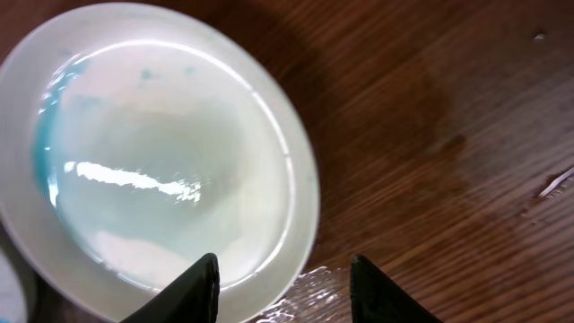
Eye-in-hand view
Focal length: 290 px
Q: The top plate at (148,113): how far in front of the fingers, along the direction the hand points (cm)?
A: approx. 8.5cm
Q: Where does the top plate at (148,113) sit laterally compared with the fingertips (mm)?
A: 76mm left
